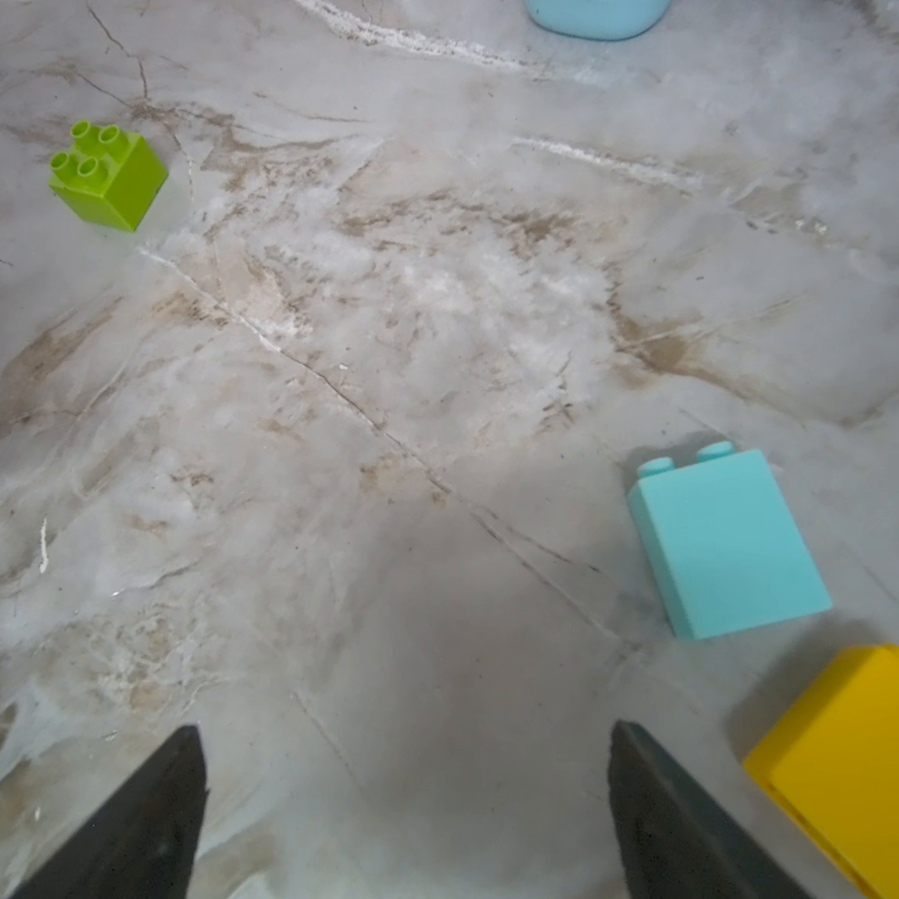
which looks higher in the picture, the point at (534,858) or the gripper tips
the gripper tips
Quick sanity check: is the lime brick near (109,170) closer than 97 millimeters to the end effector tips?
no
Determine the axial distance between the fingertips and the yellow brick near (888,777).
7 millimeters
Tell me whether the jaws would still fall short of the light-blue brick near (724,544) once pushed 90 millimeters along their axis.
no
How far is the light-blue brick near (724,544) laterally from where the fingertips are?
77 millimeters right
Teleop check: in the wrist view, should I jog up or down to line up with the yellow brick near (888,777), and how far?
16 millimeters down
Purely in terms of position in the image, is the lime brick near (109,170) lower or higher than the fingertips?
higher
